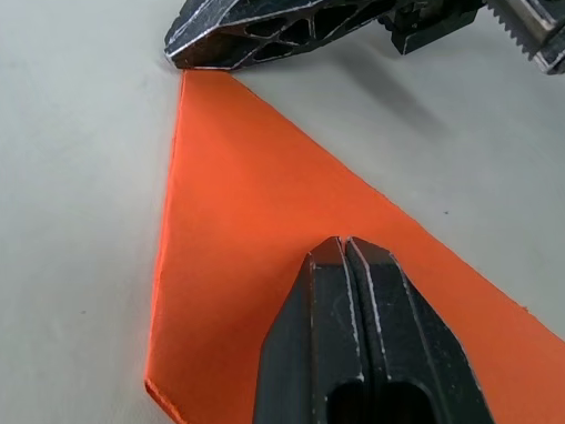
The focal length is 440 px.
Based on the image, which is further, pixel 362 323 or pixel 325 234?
pixel 325 234

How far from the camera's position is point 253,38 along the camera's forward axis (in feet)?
0.37

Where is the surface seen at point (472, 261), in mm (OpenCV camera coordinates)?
(53, 14, 117)

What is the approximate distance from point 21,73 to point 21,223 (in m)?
0.04

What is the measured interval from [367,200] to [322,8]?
4.9cm

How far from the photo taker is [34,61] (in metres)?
0.12

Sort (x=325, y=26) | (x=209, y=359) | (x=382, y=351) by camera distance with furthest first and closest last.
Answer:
(x=325, y=26) → (x=209, y=359) → (x=382, y=351)

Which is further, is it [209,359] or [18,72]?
[18,72]

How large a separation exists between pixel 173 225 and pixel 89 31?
0.07 m

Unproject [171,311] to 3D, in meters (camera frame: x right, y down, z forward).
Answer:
(-0.022, 0.019, 0.086)

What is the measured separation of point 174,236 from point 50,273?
2.8 centimetres

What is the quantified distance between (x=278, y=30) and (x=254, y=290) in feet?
0.21

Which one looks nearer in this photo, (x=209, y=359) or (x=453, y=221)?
(x=209, y=359)

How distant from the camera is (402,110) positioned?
14.3cm

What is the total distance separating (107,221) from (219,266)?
0.03 m

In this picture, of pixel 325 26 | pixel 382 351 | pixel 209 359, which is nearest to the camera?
pixel 382 351

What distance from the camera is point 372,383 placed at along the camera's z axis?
59mm

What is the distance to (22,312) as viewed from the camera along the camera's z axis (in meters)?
0.09

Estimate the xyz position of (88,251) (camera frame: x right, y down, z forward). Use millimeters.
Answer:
(-42, 9, 98)

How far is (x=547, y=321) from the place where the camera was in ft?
0.36

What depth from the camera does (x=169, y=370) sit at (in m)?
0.08

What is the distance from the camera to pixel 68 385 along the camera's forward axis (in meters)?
0.08

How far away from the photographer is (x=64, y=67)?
0.399ft
